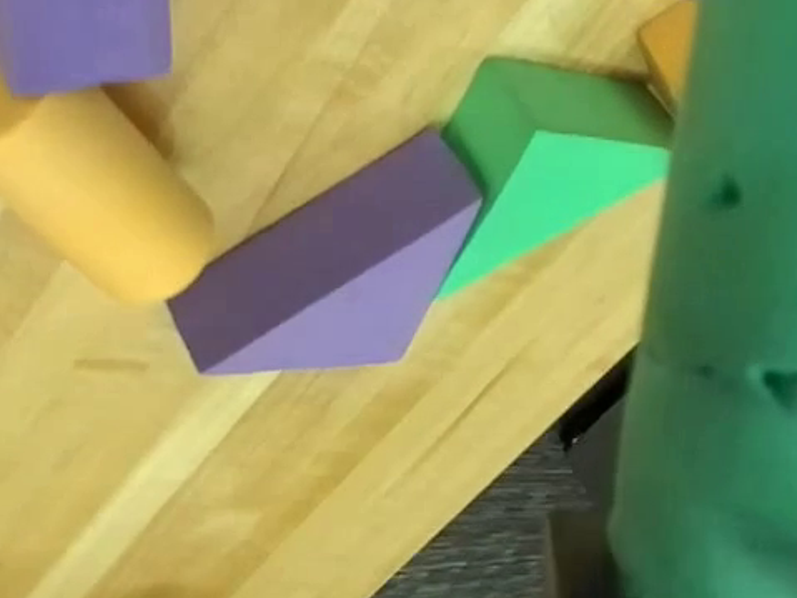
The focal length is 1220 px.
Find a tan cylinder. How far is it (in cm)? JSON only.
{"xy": [57, 149], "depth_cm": 29.2}
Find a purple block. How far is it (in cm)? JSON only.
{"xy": [308, 299], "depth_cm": 37.6}
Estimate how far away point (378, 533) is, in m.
0.58
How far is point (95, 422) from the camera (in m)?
0.42
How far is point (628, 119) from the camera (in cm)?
40.2
